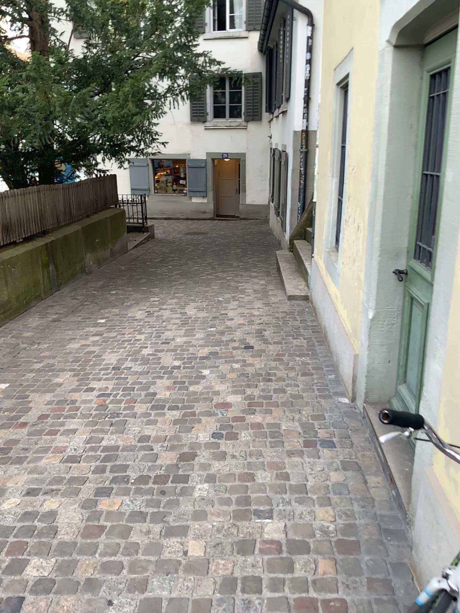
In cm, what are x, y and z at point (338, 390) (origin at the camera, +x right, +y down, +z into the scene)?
(76, 63, 356)

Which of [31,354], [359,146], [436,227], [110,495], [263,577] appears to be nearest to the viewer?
[263,577]

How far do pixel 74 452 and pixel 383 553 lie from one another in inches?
68.6

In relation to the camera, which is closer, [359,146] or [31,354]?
[359,146]

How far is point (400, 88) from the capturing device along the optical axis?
256cm

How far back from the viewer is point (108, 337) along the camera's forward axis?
4.98 metres

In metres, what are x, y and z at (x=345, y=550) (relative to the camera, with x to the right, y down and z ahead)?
(0.47, 1.02, 2.06)

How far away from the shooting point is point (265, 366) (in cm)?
405

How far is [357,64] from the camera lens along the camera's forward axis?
315 centimetres

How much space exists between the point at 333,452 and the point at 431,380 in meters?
0.98

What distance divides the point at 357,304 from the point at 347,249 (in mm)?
441

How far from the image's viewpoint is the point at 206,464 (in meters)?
2.74

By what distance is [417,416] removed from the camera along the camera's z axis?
3.61 feet

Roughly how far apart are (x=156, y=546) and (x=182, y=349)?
2.45 metres

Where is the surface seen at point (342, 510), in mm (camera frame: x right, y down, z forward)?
(518, 959, 2318)

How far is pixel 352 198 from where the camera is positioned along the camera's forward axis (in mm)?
3443

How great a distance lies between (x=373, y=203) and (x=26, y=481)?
2.41 meters

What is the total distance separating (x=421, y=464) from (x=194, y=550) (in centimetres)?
99

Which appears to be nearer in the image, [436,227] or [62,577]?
[62,577]

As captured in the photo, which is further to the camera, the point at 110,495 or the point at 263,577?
the point at 110,495

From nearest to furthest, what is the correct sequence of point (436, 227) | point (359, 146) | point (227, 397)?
point (436, 227) → point (359, 146) → point (227, 397)

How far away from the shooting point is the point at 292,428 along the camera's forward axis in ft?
10.1

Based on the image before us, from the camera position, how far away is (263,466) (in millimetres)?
2689
